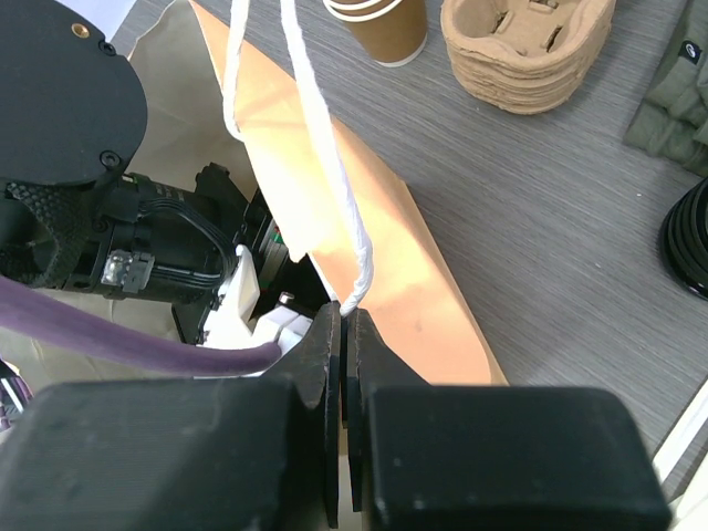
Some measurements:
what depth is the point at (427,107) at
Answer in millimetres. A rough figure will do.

417 mm

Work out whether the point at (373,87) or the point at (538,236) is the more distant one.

The point at (373,87)

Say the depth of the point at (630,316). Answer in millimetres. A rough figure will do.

328 mm

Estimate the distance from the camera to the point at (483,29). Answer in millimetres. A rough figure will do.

331 mm

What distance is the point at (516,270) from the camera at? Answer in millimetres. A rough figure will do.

363 mm

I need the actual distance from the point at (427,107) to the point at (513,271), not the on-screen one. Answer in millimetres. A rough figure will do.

178 mm

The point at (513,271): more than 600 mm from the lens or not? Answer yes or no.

No

